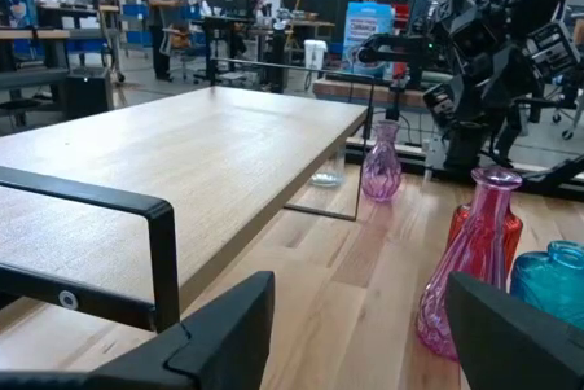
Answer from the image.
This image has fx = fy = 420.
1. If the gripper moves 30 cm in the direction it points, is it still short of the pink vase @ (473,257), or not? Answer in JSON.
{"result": false}
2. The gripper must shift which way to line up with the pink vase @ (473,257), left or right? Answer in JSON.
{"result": "right"}
